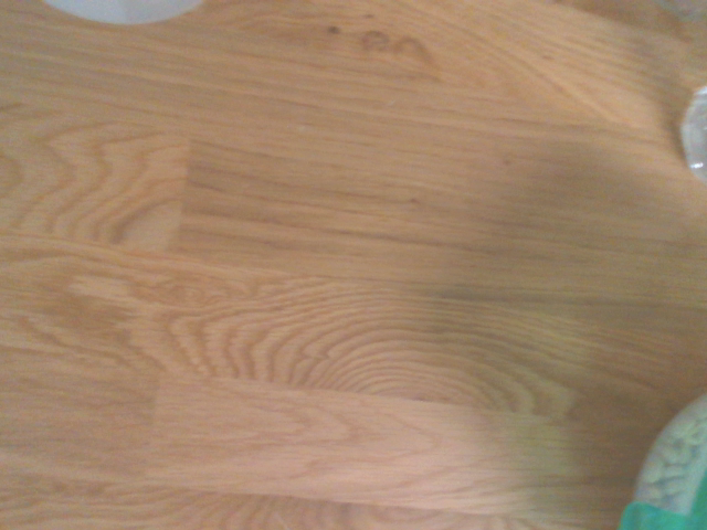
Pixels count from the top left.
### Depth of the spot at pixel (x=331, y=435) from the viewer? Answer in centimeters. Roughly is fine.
~31 centimetres

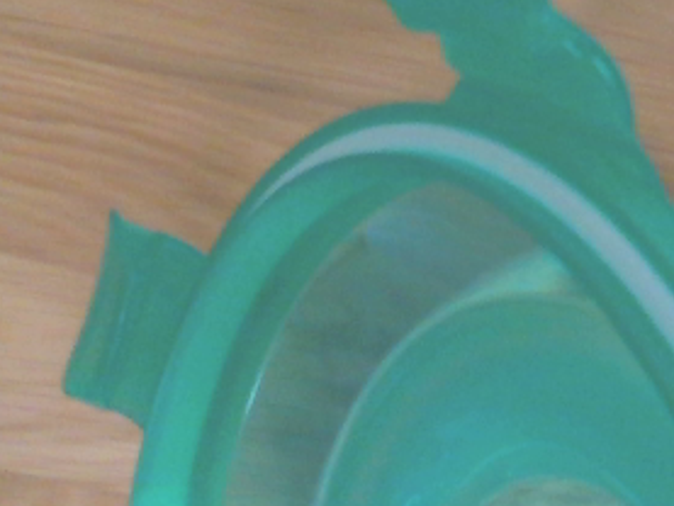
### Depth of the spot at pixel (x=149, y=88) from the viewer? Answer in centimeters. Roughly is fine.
~39 centimetres

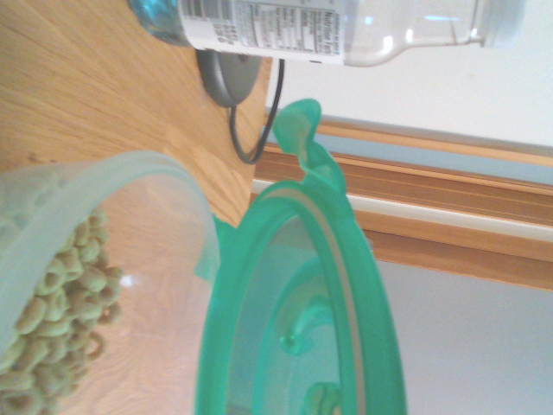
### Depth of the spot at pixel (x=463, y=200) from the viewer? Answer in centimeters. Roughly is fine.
~176 centimetres

